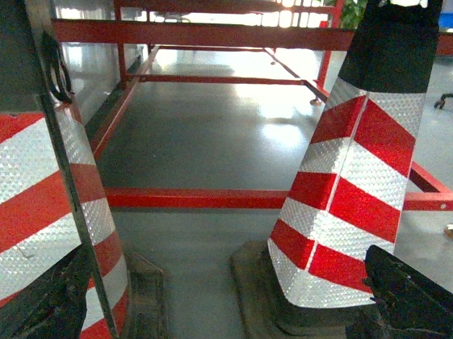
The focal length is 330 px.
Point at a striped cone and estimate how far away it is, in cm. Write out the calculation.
Pixel: (342, 207)
Opposite edges: (317, 125), (410, 164)
Apparent size = sqrt((410 - 317)^2 + (164 - 125)^2) = 101 px
Real size: about 16.2 cm
Distance = focal length * real size / apparent size = 330 * 16.2 / 101 = 52.9 cm
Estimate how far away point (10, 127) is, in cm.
38.7
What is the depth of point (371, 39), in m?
0.468
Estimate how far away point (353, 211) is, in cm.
55.3
